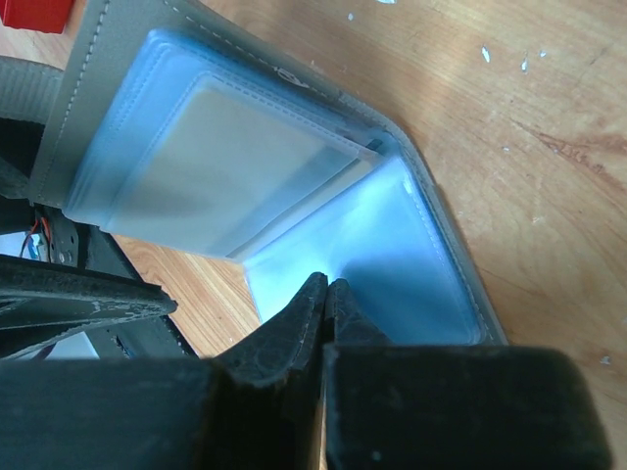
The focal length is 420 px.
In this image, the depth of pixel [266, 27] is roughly 16.1 centimeters.
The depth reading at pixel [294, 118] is 10.9 centimeters.
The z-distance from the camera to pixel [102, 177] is 12.5 centimeters.
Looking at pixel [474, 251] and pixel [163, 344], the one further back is pixel [163, 344].
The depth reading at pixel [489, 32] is 10.5 centimeters.
